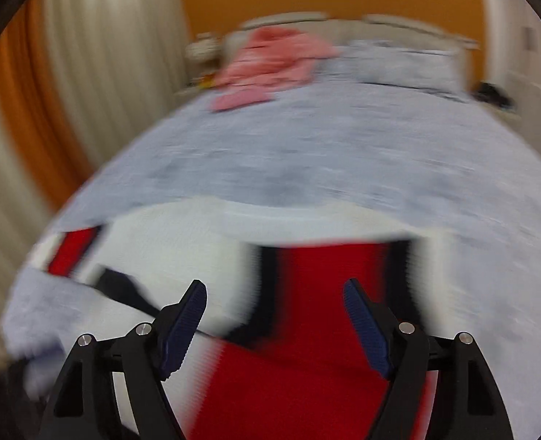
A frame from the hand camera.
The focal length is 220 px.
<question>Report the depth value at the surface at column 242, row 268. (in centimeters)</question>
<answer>I'd say 26.8 cm.</answer>
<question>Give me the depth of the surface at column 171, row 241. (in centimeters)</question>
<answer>About 32.1 cm.</answer>
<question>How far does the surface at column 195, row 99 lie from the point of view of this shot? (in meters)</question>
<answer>Looks like 1.083 m.</answer>
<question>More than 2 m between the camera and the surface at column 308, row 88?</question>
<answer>no</answer>
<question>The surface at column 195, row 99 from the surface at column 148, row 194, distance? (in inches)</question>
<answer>Around 35.8 in.</answer>
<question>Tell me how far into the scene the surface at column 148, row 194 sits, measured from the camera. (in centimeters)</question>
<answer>Maybe 43.2 cm.</answer>
